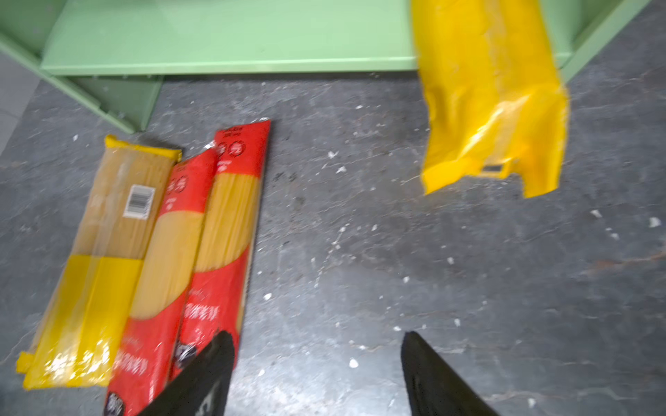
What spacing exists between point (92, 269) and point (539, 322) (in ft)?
1.535

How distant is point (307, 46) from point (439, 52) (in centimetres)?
10.5

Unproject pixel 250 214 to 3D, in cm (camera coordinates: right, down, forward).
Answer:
(-8.2, 0.6, 27.5)

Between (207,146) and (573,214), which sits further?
(207,146)

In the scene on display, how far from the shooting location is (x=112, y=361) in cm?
25.2

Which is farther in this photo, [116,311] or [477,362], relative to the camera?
[116,311]

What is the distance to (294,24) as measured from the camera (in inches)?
7.90

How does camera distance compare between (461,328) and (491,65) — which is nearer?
(491,65)

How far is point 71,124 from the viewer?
0.399 metres

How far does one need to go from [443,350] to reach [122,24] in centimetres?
44.4

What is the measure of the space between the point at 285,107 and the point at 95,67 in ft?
0.659

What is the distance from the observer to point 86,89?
11.35 inches

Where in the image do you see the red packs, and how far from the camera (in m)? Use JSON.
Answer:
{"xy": [220, 230], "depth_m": 0.262}

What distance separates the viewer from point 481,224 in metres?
0.254

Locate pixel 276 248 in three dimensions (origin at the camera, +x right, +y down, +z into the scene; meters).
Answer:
(-0.053, 0.045, 0.281)

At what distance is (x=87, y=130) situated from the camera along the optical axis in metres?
0.389

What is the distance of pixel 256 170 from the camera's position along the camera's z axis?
285 millimetres

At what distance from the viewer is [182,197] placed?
0.888 feet
